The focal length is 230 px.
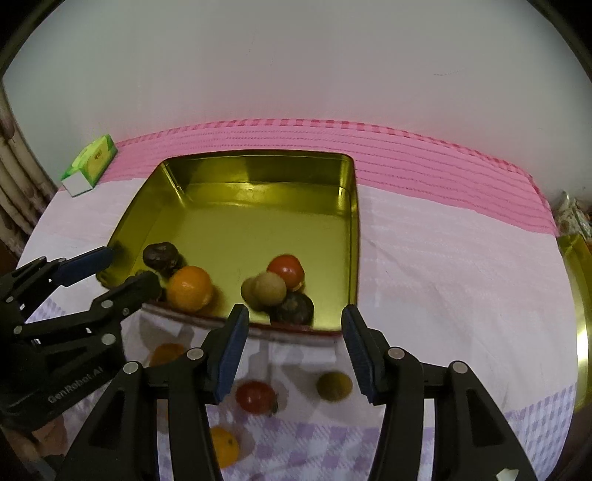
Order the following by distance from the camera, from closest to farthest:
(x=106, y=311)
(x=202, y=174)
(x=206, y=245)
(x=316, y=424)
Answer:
(x=106, y=311)
(x=316, y=424)
(x=206, y=245)
(x=202, y=174)

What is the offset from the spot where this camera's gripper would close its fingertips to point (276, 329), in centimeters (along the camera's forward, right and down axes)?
(0.4, -1.2, 1.1)

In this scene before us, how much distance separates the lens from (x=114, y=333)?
7.6 centimetres

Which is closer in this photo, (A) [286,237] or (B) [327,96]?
(A) [286,237]

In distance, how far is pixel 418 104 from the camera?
0.269 meters

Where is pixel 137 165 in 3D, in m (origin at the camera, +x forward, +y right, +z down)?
(0.333, -0.293, -0.159)

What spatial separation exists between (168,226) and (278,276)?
0.170 metres

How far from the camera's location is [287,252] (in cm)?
21.4

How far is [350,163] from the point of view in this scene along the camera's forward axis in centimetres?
20.8

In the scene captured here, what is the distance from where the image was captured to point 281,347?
0.552 ft

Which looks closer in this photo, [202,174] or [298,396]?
[298,396]

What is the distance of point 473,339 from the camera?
5.95 inches

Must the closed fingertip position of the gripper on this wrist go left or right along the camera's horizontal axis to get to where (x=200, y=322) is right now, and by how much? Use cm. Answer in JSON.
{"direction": "left", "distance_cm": 7.2}

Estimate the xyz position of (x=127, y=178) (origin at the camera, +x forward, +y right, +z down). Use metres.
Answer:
(0.315, -0.299, -0.129)

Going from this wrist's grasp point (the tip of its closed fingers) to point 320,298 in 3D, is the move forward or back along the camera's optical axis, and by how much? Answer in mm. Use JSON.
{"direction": "forward", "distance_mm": 59}

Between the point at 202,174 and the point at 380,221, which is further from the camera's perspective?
the point at 202,174

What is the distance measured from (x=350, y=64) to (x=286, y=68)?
9.9 centimetres

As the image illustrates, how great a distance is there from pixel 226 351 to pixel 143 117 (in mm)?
539

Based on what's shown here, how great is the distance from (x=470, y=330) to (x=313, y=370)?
0.150m

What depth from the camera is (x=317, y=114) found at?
0.333 m

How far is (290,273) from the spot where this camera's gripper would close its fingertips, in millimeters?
48

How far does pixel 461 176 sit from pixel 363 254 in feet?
0.726

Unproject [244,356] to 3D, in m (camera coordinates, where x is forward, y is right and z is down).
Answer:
(0.165, -0.040, 0.085)

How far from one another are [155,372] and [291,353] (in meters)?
0.118

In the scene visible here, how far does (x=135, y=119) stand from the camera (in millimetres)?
365

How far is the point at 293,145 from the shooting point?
30.8 centimetres

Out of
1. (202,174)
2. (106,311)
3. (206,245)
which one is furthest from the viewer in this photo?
(202,174)
